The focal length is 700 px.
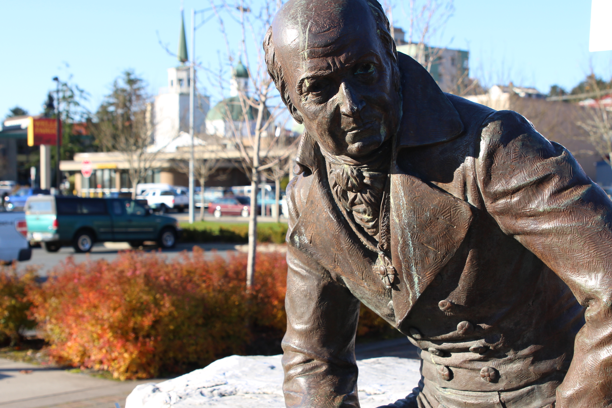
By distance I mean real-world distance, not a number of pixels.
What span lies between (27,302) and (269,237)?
13203 mm

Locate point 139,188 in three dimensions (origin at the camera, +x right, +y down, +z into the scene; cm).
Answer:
(-1096, -105, 4606)

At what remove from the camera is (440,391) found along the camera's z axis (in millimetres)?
2038

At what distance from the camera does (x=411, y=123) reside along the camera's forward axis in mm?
1735

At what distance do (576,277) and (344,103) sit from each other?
0.66 m

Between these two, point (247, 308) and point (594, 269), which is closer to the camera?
point (594, 269)

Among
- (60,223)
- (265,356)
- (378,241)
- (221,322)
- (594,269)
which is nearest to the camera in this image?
(594,269)

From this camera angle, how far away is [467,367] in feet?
6.33

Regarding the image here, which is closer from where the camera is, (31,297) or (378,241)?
(378,241)

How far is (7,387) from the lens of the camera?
6.31 m

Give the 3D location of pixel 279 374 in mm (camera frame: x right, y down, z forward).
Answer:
(-167, 1059, 4313)

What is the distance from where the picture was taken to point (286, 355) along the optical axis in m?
2.12

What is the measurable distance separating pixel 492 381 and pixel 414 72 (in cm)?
86

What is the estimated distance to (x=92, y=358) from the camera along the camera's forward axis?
6.59m

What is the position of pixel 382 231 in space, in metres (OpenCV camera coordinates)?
(0.20, 0.07, 1.85)

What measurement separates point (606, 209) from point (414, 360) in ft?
11.5

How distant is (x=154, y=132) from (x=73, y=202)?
59.2ft

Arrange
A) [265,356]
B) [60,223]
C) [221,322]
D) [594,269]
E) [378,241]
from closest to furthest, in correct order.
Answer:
[594,269], [378,241], [265,356], [221,322], [60,223]

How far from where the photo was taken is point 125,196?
4154 cm

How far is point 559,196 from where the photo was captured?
1.57m

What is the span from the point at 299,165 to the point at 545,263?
73 centimetres

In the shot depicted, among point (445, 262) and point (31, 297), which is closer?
point (445, 262)

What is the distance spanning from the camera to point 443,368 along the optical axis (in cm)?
198
